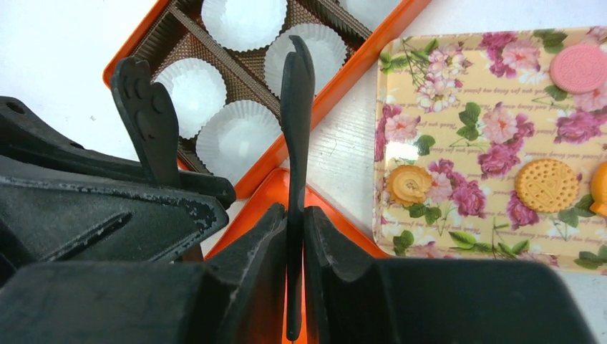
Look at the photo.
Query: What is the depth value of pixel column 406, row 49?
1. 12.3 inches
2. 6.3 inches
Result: 1.
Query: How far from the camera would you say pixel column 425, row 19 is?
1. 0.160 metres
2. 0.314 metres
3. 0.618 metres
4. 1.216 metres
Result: 2.
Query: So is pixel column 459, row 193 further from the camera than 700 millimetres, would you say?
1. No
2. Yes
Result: 1.
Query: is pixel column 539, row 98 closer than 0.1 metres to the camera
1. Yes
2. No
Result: 2.
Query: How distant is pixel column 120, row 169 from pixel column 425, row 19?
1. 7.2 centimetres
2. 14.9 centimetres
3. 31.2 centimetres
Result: 3.
